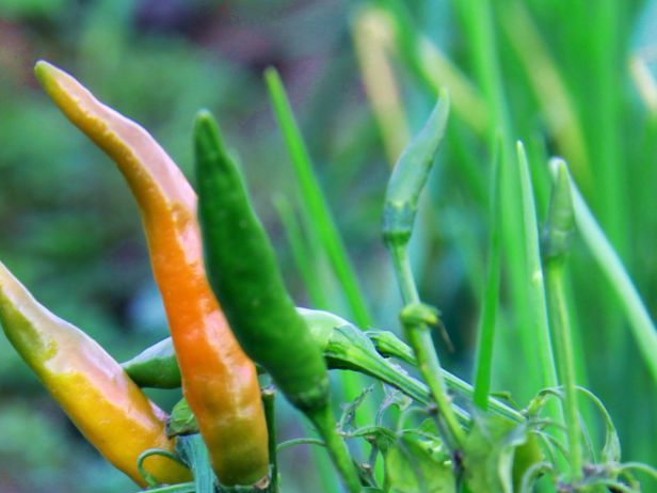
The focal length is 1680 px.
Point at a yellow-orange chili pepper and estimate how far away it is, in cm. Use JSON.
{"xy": [180, 285], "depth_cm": 24.0}
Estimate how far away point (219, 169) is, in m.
0.198
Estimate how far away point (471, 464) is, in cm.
20.8
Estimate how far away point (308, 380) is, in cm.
21.4
